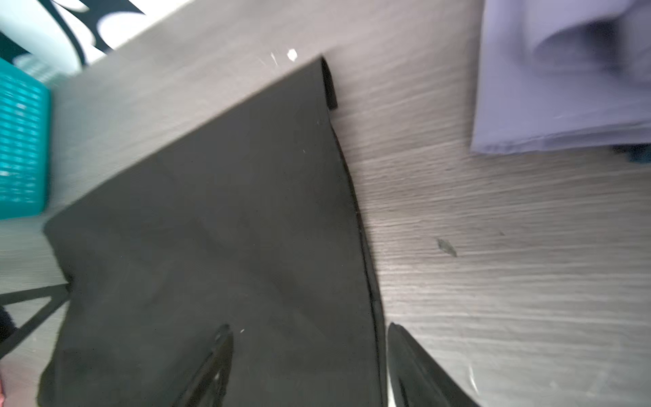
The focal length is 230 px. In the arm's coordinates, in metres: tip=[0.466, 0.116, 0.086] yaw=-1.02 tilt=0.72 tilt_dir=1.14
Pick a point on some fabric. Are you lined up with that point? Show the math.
Fabric: pixel (220, 235)
Spot straight below the gripper: (353, 295)
Error right in the picture: about -0.118 m
Error up in the picture: about 0.039 m
Picture right, in the arm's axes = (cos(yaw), sin(yaw)) = (cos(-1.02), sin(-1.02)) = (0.523, -0.852)
Picture up, in the arm's axes = (-sin(yaw), cos(yaw)) = (0.852, 0.523)
Move = error right * picture right + error up * picture up = -0.118 * (0.523, -0.852) + 0.039 * (0.852, 0.523) = (-0.028, 0.121) m
Target = tip + move = (0.466, 0.116) + (-0.028, 0.121) = (0.438, 0.237) m
Distance to move = sqrt((-0.028)^2 + 0.121^2) = 0.124 m
Lined up (within 0.02 m)? 0.124 >= 0.02, so no
